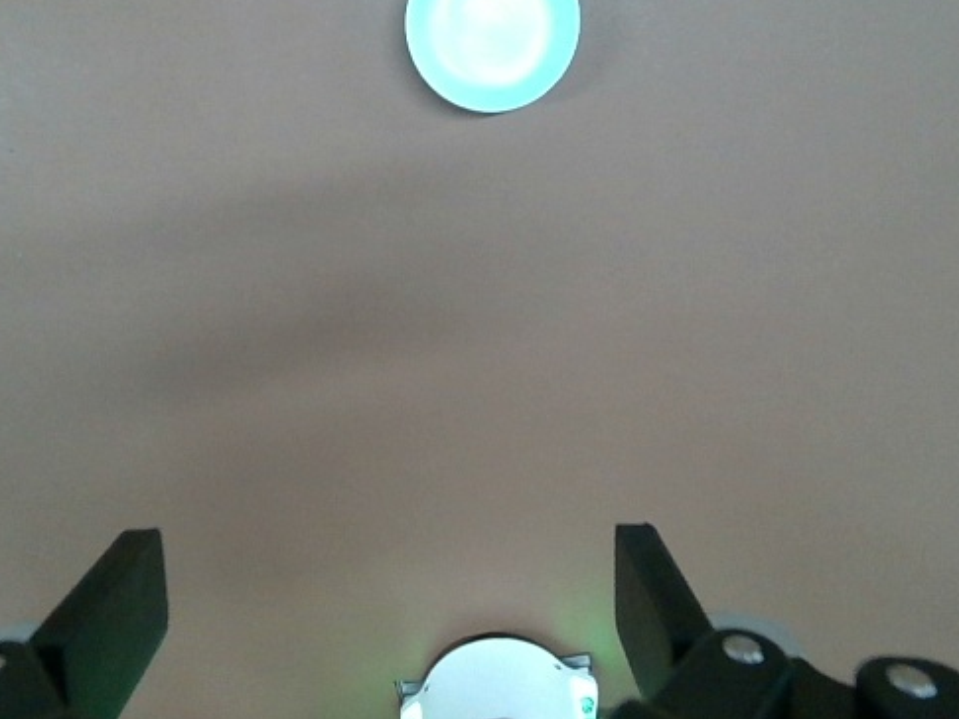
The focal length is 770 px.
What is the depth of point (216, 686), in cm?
73.1
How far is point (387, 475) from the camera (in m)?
0.67
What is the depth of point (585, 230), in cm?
60.5
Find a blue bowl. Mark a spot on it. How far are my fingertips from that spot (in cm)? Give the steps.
Where the fingertips would meet: pixel (390, 538), depth ≈ 16.4 cm
Blue bowl: pixel (490, 10), depth ≈ 55.6 cm
Forward = object depth − fingertip depth = 55.6 − 16.4 = 39.2 cm
Right of the fingertips ≈ 4.7 cm
Down from the fingertips ≈ -24.1 cm
Total distance = √(forward² + right² + down²) = √(39.2² + 4.7² + (-24.1)²) = 46.3 cm
